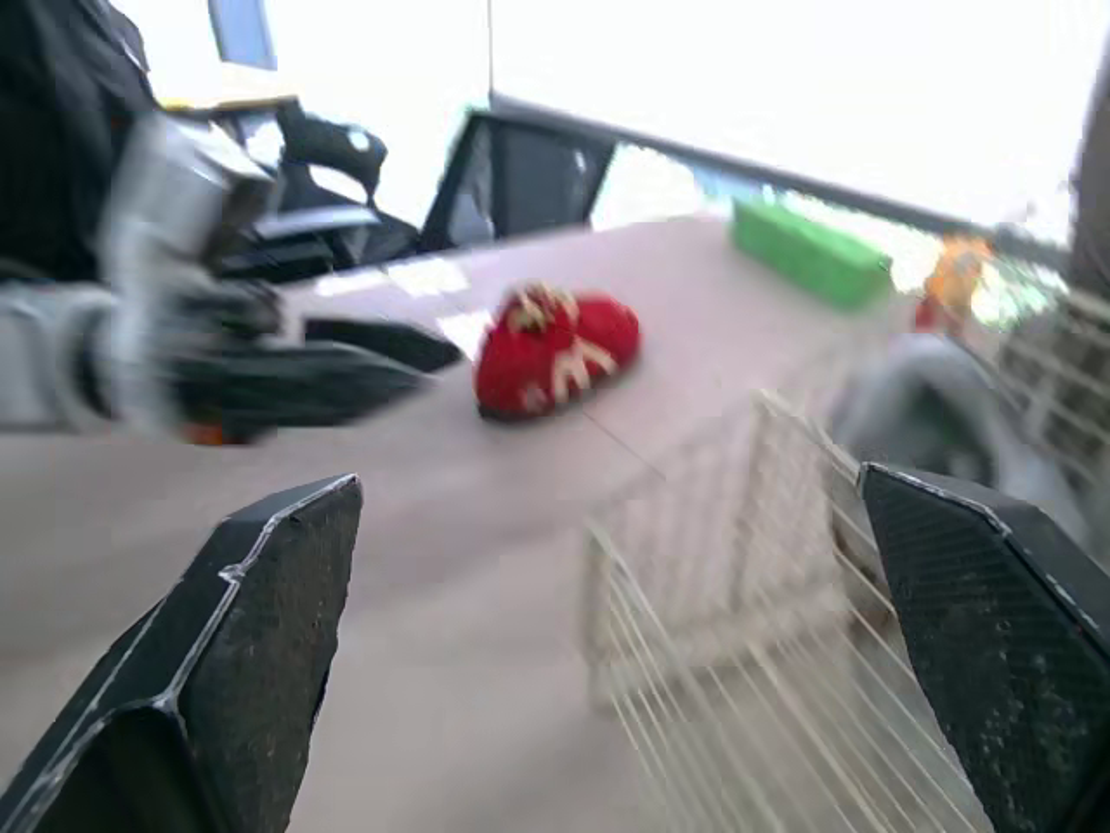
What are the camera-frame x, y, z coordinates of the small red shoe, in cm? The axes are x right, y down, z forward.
(-0.1, -4.7, 43.5)
